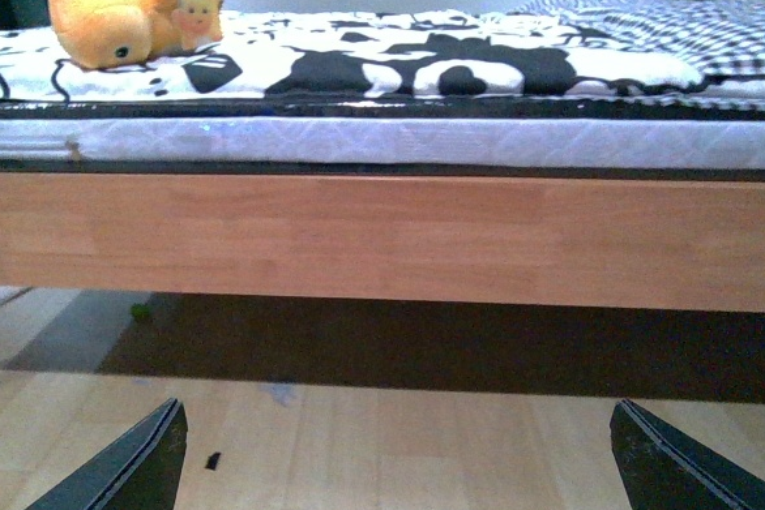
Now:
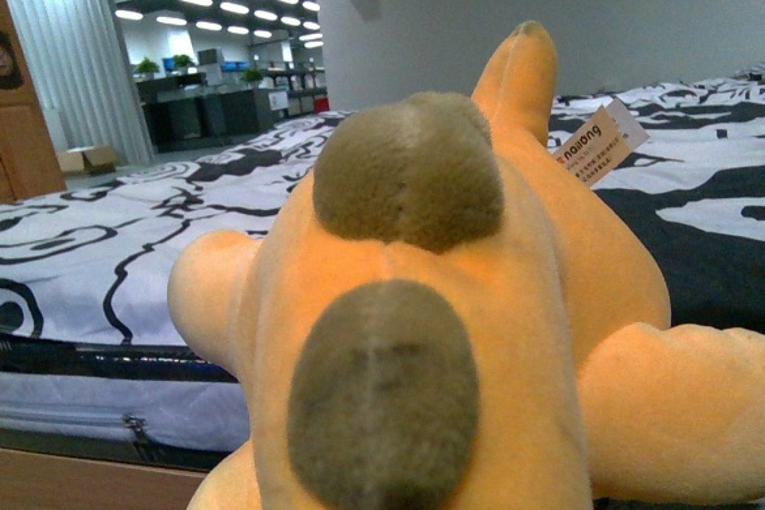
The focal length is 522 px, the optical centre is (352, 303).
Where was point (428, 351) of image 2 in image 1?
moved
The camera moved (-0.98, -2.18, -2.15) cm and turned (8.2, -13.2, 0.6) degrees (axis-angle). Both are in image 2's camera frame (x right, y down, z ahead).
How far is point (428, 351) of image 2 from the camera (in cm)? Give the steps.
Match in image 1: it moved, so can't triangulate
Depth by eye ≈ 5.0 cm
